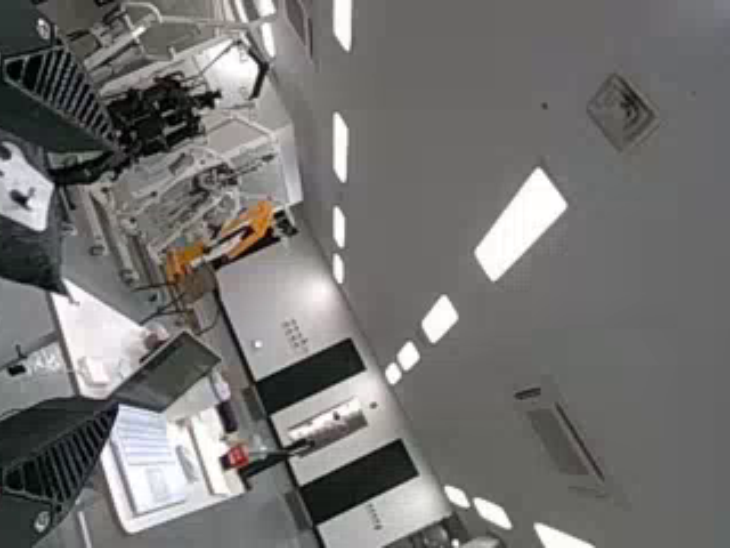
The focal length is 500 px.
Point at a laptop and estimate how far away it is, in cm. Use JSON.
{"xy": [179, 364], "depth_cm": 122.0}
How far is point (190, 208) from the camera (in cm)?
522.3
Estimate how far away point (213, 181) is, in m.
4.490
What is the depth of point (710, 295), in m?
1.988
